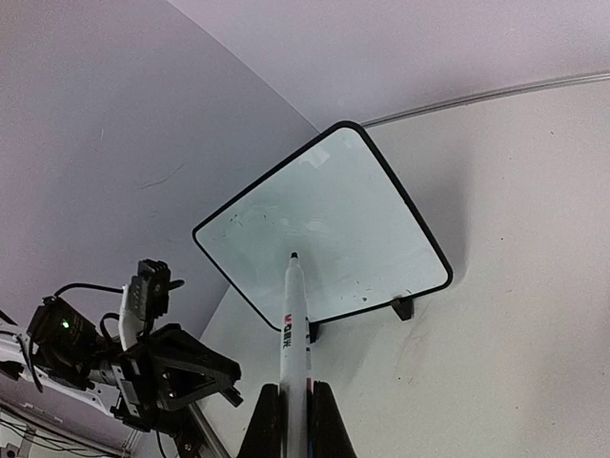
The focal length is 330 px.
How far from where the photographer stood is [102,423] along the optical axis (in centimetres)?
62.9

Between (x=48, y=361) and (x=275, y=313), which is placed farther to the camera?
(x=275, y=313)

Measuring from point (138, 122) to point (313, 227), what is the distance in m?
0.55

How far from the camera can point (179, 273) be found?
0.74m

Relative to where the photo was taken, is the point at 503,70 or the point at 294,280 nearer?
the point at 294,280

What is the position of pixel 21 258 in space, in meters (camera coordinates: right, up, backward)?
(-0.602, -0.062, -0.538)

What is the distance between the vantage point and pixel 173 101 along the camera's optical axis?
0.71 meters

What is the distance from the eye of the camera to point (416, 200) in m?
0.47

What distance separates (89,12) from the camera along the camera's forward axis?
1.865ft

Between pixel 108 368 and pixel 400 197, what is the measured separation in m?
0.34

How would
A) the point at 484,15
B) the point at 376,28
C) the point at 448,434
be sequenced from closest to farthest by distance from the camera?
the point at 448,434 → the point at 484,15 → the point at 376,28

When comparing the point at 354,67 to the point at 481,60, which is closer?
the point at 481,60

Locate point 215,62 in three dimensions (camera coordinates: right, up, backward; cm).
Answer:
(-21.4, 43.5, -76.4)

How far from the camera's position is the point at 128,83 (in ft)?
2.13

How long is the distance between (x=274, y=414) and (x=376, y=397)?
316 mm

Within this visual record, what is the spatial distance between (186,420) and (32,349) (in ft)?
1.17

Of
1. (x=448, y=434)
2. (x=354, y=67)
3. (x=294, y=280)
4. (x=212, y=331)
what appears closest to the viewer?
(x=294, y=280)

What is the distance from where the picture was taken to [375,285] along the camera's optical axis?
14.84 inches

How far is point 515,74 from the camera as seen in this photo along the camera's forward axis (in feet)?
1.42

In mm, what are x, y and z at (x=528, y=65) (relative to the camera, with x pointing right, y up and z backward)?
(379, 269, -401)

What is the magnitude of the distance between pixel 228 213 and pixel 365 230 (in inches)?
6.81

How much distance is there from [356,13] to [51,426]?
1.12 metres

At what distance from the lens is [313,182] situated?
33.5cm
